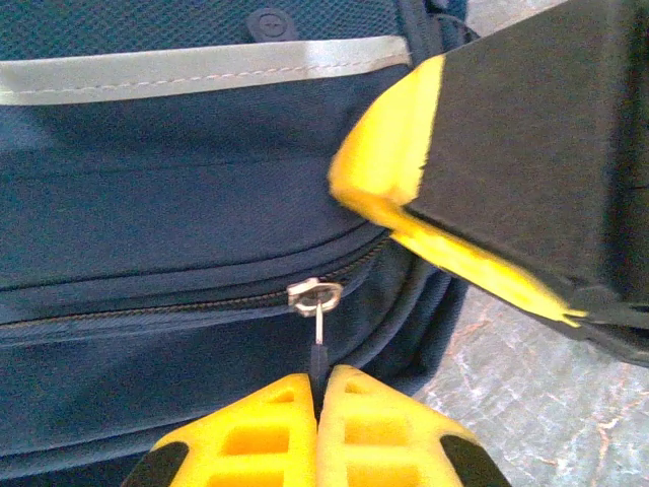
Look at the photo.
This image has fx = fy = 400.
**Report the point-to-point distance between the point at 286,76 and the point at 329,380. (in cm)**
8.2 centimetres.

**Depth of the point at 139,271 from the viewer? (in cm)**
9.8 centimetres.

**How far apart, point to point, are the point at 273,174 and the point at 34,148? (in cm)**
5.9 centimetres.

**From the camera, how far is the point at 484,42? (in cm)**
7.9 centimetres.

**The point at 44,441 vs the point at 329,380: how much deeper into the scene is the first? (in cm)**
2.8 centimetres.

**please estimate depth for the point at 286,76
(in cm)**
11.2 centimetres.

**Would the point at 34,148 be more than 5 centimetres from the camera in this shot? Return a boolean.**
True

